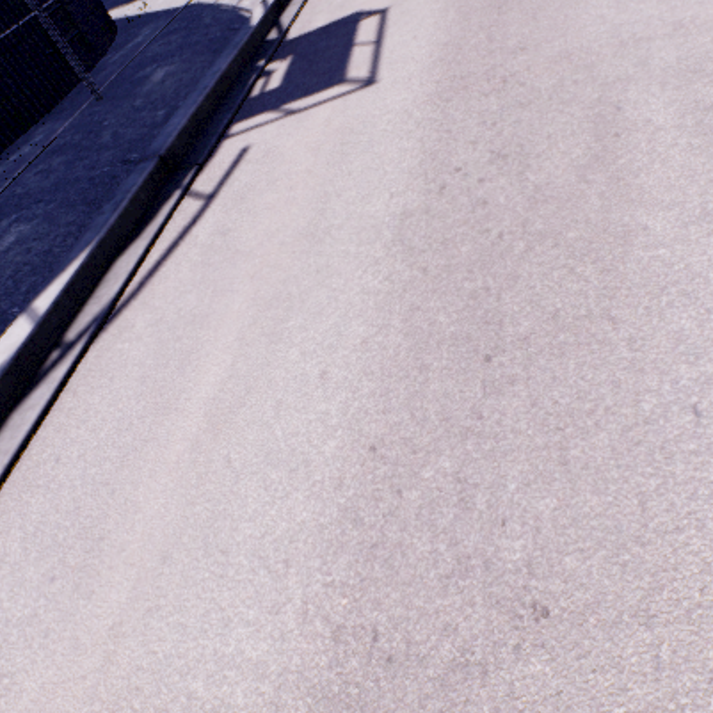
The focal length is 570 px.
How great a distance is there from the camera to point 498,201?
384 cm

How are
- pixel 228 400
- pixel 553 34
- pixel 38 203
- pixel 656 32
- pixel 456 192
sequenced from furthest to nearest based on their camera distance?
pixel 38 203 > pixel 553 34 > pixel 656 32 > pixel 456 192 > pixel 228 400

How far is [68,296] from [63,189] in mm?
3506

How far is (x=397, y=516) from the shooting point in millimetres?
2553

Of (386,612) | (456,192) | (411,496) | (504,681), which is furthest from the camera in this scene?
(456,192)

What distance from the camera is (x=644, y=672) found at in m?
1.83

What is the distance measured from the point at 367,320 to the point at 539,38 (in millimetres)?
3604

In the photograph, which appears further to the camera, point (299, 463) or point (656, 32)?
point (656, 32)

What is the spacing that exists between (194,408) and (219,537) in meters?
1.02

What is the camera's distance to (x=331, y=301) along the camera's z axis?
3.81 metres

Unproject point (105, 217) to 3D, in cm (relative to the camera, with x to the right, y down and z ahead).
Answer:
(-248, -137, 566)

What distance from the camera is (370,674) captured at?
2150 millimetres

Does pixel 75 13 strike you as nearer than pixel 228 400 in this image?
No

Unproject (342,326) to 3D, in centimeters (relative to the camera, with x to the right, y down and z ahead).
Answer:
(-9, -19, 360)

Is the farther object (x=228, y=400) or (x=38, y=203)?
(x=38, y=203)

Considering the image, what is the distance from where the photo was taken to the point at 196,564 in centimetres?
280

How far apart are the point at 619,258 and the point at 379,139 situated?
2.79 metres

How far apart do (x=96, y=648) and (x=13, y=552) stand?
1.07m

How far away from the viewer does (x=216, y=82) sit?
297 inches

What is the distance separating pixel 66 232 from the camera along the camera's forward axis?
22.5 feet

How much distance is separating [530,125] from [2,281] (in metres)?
5.72

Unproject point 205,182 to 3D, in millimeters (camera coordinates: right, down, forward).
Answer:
(-1602, -1844, 6065)

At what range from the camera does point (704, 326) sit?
260 cm
